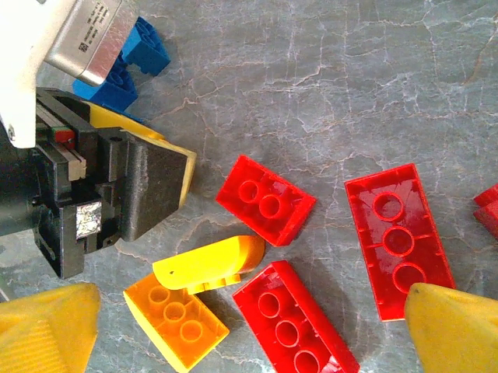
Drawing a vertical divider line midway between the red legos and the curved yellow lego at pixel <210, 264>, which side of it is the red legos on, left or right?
right
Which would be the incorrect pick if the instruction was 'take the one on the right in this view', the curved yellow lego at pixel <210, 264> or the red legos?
the curved yellow lego
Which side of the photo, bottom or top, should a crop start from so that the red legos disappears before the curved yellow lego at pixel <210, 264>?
bottom
